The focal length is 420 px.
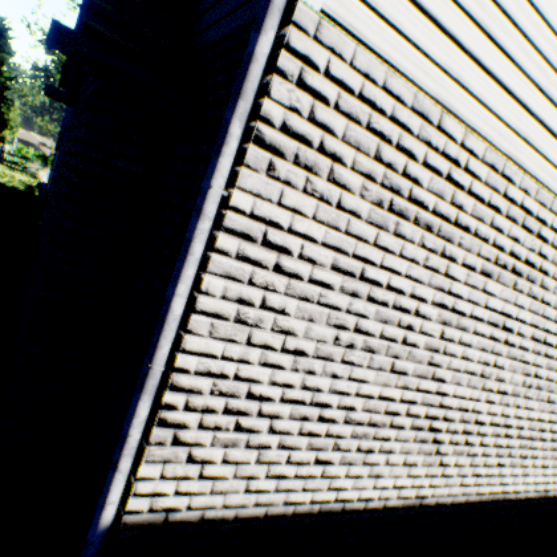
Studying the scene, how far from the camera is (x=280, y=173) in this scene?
2.33 meters

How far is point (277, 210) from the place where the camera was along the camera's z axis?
93.8 inches

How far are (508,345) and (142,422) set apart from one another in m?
3.27

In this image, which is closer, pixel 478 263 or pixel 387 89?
pixel 387 89

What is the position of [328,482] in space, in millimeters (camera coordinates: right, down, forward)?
(388, 1592, 3197)

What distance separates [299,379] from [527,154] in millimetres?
2403

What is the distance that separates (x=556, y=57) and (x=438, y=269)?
66.3 inches

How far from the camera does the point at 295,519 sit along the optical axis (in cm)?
313

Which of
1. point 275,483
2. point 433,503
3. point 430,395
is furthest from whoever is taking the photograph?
point 433,503

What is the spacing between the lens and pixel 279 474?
292cm

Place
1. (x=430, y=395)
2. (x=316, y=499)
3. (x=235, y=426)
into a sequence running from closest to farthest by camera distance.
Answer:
1. (x=235, y=426)
2. (x=316, y=499)
3. (x=430, y=395)

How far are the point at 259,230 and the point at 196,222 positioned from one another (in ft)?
1.12

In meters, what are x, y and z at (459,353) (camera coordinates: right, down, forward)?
(1.53, 0.64, 3.55)

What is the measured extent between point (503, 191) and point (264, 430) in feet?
8.14

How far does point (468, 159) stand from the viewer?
299 cm

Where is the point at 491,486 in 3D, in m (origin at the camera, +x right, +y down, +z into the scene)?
(2.34, 2.28, 4.51)

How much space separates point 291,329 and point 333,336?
1.15 ft

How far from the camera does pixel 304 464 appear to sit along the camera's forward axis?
3.02 meters

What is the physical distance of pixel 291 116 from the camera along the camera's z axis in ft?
7.48

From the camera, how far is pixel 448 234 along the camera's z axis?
3.10m

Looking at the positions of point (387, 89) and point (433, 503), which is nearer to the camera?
point (387, 89)

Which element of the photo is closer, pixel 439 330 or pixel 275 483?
pixel 275 483

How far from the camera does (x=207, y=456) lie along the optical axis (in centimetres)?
258
